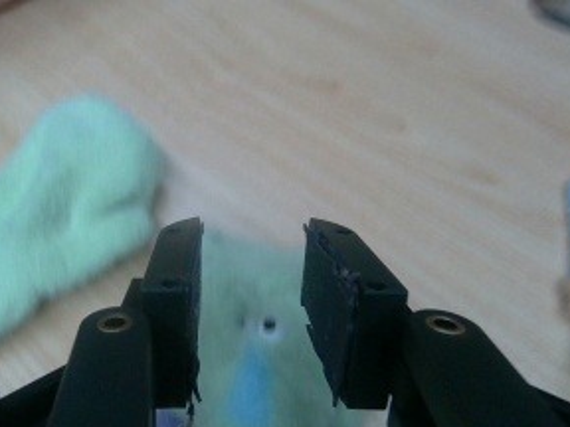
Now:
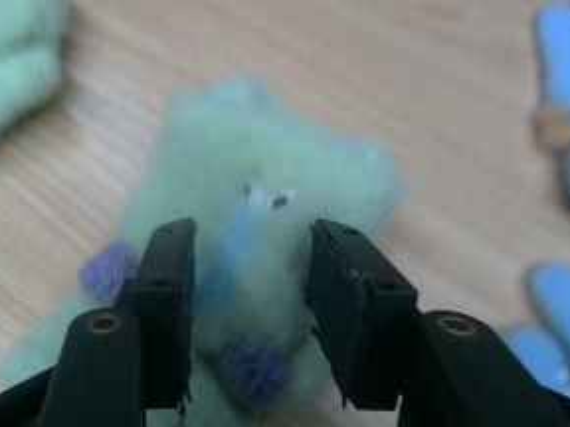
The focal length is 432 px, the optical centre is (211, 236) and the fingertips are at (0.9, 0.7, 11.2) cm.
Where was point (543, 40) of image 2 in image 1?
out of view
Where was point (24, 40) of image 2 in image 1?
[128, 199]
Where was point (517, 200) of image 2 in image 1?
[542, 365]
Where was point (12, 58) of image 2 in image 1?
[117, 214]
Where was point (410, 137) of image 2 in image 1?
[444, 296]
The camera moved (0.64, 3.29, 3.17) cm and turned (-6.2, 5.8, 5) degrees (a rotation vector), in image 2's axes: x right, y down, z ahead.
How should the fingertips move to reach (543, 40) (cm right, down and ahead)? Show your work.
In image 1: out of view, so can't triangulate
Depth ≈ 17.4 cm
Right of the camera ≈ 13.5 cm
Down from the camera ≈ -8.0 cm
Offset = (right, down, depth) − fingertips = (13.5, -8.0, 17.4) − (0.9, 0.7, 11.2) = (12.6, -8.7, 6.2) cm
Is that point where the fingertips would close? no
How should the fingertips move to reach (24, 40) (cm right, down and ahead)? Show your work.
In image 1: (128, 199)
Lens distortion: small
Without the rotation = (128, 199) rotated by (6.2, -5.8, -5) degrees = (75, 159)
Disparity in y = 159 − 40 = 119 px
Pixels from centre = 159 − 236 = -77 px
Depth = (focal length × move down − pixels from centre × move ahead) / disparity = (432 × 3.29 − (-77) × 3.17) / 119 = (1421.28 − (-244.09)) / 119 = 1665.37 / 119 = 14.0 cm
Right of the camera = (x − centre x) × depth / focal length = (24 − 211) × 14.0 / 432 = -6.1 cm
Down from the camera = (y − centre y) × depth / focal length = (40 − 236) × 14.0 / 432 = -6.4 cm
Offset = (right, down, depth) − fingertips = (-6.1, -6.4, 14.0) − (0.9, 0.7, 11.2) = (-7.0, -7.1, 2.8) cm
Is that point where the fingertips would close? no
